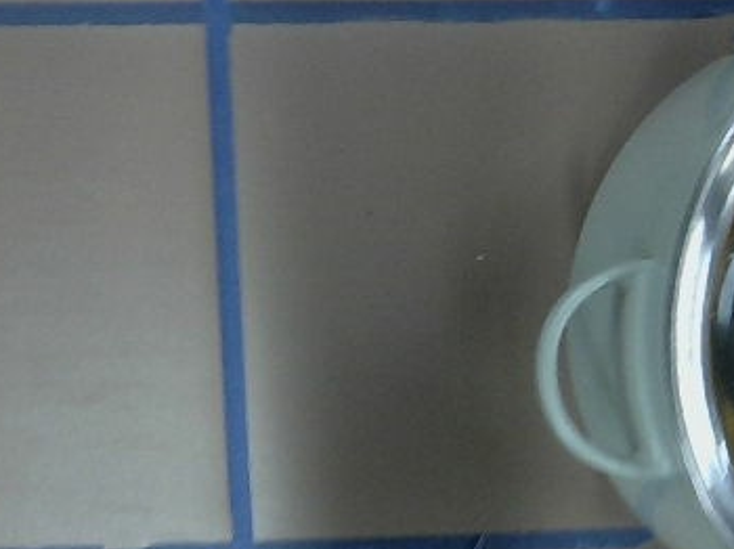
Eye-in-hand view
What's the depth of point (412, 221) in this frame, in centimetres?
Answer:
The camera is 42.7 centimetres from point (412, 221).
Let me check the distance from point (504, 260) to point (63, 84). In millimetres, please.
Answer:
Approximately 203 millimetres.
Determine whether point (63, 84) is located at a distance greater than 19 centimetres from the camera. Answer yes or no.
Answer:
Yes.
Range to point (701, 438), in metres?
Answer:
0.296 metres from the camera.
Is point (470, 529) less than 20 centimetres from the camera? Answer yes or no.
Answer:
No.
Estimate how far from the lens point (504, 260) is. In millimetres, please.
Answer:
Looks like 429 millimetres.
